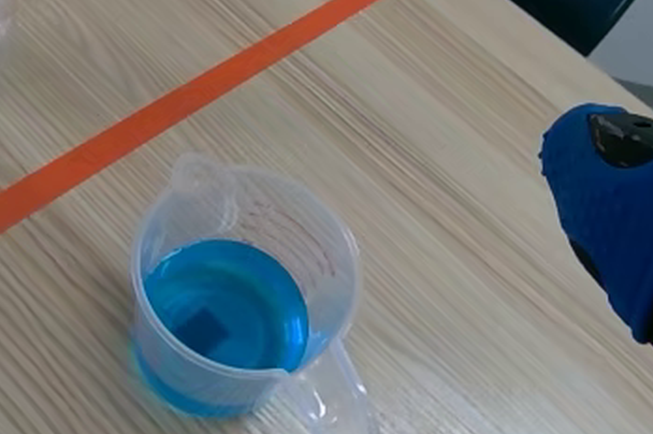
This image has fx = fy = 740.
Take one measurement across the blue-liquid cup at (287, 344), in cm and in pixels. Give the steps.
True size ~ 12.3 cm
Edges: (150, 212), (377, 430)
Apparent size = sqrt((377 - 150)**2 + (430 - 212)**2) = 315 px
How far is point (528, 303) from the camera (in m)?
0.43
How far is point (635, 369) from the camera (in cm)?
42.2
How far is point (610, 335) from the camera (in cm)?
43.2
